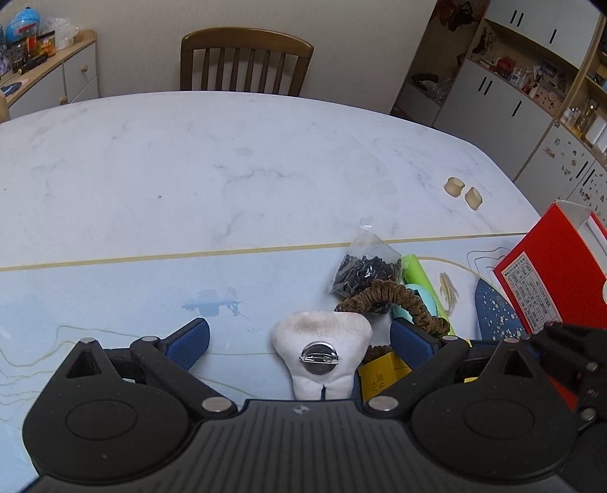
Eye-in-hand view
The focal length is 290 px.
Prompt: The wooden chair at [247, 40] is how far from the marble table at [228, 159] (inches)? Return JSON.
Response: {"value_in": 30.8}

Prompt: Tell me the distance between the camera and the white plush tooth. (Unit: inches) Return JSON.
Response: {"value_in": 5.5}

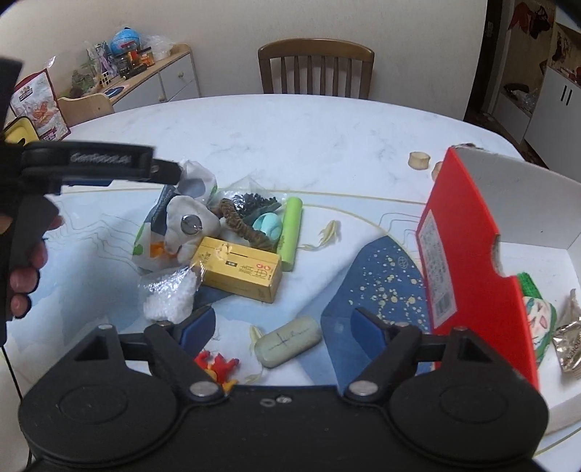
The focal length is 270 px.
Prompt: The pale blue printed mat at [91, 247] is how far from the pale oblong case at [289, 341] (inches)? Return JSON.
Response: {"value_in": 10.5}

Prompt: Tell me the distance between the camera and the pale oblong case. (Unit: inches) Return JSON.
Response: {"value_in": 7.4}

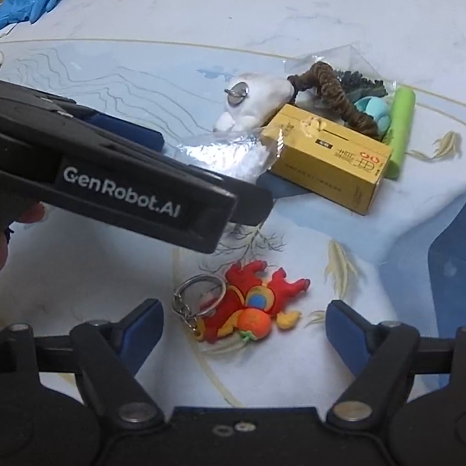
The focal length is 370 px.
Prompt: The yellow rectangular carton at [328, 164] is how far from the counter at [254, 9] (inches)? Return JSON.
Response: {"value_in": 10.6}

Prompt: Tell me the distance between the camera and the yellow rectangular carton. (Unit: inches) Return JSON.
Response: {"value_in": 7.4}

